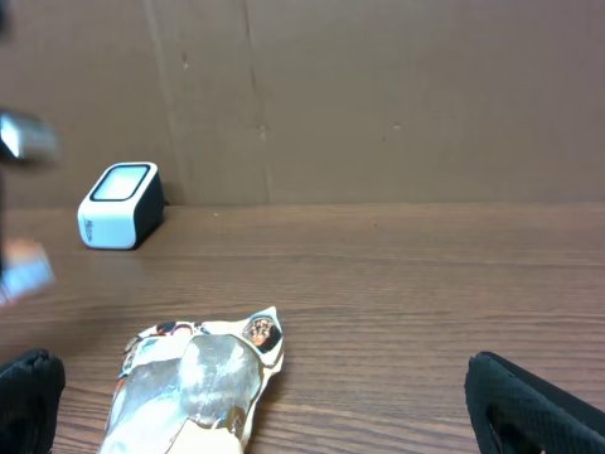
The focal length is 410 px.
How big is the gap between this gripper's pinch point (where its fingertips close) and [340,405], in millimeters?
234

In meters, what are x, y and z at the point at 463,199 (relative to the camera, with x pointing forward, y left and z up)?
(0.604, -0.229, 0.039)

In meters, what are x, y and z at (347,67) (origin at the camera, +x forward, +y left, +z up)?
(0.546, -0.058, 0.212)

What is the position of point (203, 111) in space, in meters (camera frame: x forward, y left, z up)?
(0.604, 0.149, 0.174)

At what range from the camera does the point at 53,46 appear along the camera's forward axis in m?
0.59

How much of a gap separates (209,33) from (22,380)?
566 mm

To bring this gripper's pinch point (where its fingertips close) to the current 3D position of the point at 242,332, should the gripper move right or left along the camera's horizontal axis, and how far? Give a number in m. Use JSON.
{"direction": "left", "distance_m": 0.042}

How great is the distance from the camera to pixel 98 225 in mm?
537

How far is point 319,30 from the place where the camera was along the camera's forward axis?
20.89 inches

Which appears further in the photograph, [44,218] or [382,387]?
[44,218]

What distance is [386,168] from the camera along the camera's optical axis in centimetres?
60.1

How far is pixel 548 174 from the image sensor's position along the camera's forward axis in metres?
0.57

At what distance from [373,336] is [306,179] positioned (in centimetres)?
31.5

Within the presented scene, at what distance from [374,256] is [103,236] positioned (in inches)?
14.28

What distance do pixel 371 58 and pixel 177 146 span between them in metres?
0.32

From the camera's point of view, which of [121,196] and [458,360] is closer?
[458,360]

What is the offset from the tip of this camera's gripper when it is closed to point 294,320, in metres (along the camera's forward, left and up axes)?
(0.298, 0.001, -0.056)

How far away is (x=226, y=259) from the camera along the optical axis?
0.51 m

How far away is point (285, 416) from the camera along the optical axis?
0.976ft

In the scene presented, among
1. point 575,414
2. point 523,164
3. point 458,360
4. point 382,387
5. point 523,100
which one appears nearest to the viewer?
point 575,414

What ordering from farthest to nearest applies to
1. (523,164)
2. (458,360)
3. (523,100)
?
(523,164) > (523,100) > (458,360)

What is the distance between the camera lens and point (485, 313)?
0.39 metres

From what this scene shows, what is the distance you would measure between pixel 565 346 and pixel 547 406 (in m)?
0.33

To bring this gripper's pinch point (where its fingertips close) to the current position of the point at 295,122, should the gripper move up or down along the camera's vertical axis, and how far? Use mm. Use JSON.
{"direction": "up", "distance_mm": 185}

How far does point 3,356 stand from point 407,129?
1.778 feet

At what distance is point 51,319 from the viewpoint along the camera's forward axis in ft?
1.37

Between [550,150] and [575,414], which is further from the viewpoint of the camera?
[550,150]
